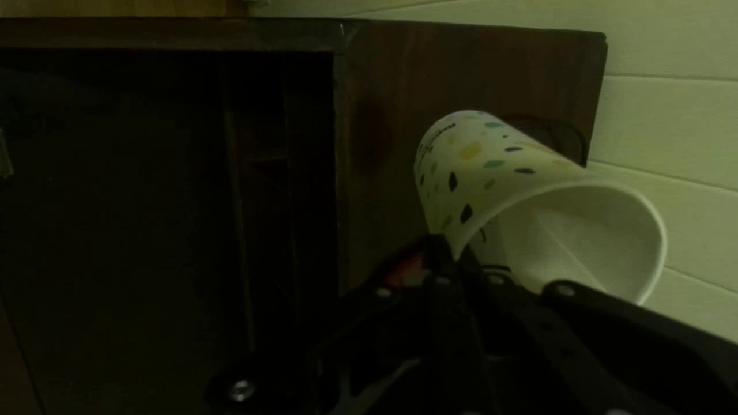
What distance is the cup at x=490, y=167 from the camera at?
approx. 0.164 m
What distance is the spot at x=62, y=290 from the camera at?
approx. 0.426 m
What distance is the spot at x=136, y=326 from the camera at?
approx. 0.477 m
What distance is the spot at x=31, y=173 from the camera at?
approx. 0.385 m
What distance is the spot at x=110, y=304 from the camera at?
approx. 0.454 m
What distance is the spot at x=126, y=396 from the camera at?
approx. 0.494 m
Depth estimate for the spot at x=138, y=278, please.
approx. 0.462 m
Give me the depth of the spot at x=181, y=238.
approx. 0.473 m
